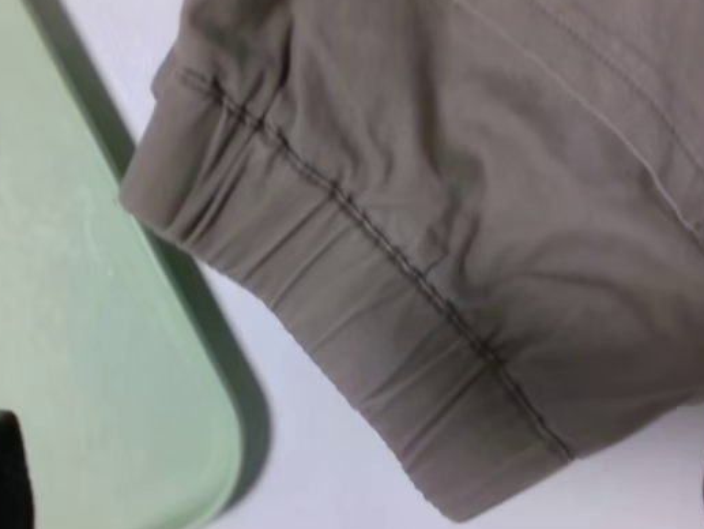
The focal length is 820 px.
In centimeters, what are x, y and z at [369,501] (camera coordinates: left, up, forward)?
(-0.6, -7.8, 27.6)

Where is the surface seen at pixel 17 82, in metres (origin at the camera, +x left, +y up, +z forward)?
(0.110, 0.060, 0.271)

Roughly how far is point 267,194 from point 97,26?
92mm

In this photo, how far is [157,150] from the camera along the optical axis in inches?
8.86

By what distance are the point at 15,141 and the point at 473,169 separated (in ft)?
0.49

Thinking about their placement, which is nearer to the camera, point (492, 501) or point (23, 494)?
point (23, 494)

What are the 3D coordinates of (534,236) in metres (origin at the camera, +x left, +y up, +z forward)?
(-0.052, 0.008, 0.235)

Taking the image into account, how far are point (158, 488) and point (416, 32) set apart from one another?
0.551ft

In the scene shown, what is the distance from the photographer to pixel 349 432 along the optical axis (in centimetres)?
27.5

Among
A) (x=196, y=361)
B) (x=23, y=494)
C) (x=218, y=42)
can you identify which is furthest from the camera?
(x=196, y=361)

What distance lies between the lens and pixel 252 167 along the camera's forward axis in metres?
0.23

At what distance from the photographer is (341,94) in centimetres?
23.2

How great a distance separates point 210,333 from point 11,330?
0.221 feet

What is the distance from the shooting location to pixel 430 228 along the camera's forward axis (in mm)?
236

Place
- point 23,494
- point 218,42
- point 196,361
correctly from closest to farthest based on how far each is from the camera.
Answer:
point 23,494
point 218,42
point 196,361

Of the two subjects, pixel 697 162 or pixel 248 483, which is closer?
pixel 697 162

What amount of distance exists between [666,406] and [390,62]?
123 millimetres

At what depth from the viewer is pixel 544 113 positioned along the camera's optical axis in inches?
9.10

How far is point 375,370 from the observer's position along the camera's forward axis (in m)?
0.24

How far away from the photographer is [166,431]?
27.4 cm

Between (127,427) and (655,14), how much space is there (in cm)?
20.4

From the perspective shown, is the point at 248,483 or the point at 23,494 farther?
the point at 248,483

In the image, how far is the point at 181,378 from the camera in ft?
0.89
